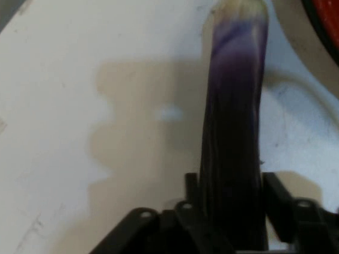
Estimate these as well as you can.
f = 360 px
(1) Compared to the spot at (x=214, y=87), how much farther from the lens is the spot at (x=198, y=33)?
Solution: 0.060 m
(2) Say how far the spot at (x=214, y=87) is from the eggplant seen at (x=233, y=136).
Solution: 0.024 m
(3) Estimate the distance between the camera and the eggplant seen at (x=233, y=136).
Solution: 0.165 m
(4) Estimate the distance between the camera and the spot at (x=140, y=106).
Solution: 0.233 m
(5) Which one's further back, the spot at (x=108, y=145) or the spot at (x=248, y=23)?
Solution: The spot at (x=108, y=145)
